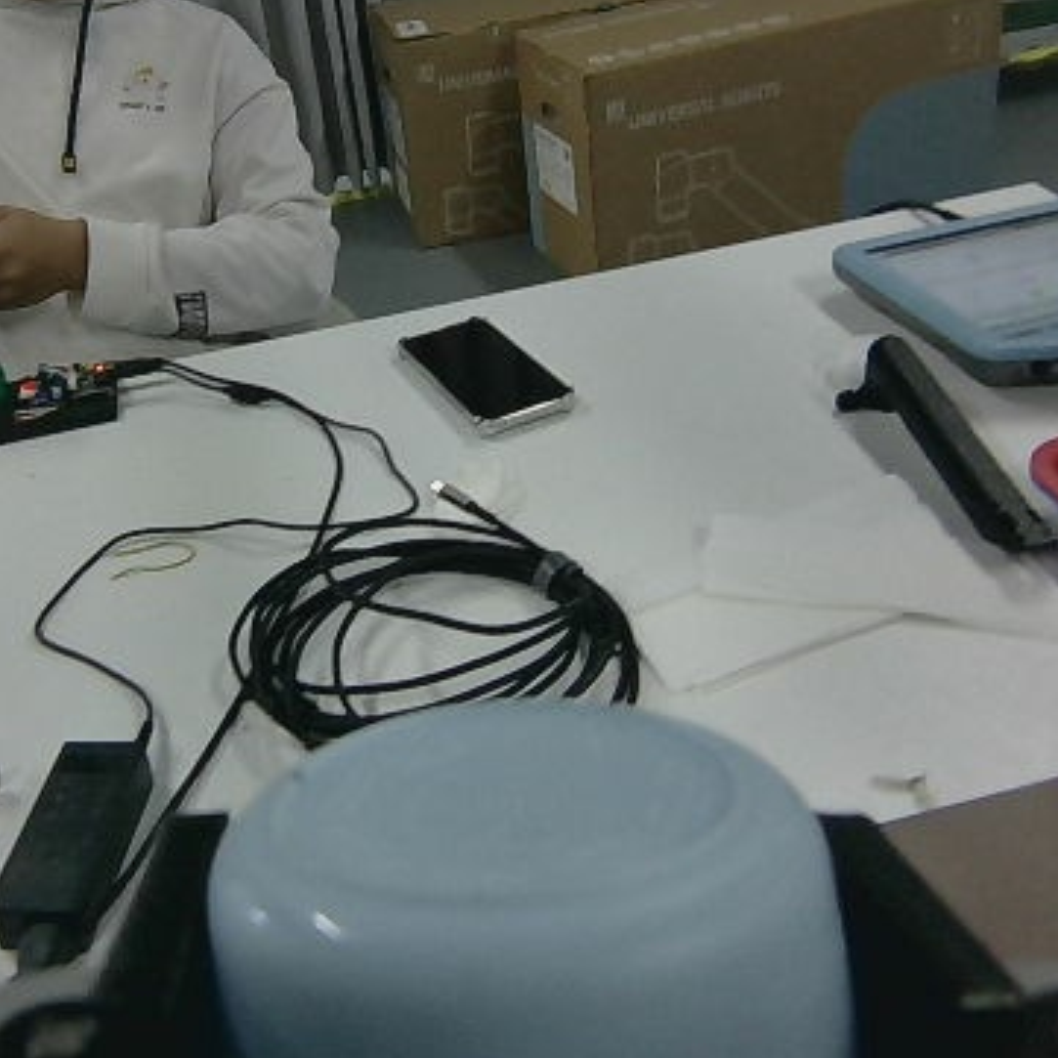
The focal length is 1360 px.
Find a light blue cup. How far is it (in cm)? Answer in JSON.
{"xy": [517, 892], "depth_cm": 11.4}
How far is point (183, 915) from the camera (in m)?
0.129
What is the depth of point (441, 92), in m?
2.927
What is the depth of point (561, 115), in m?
2.664
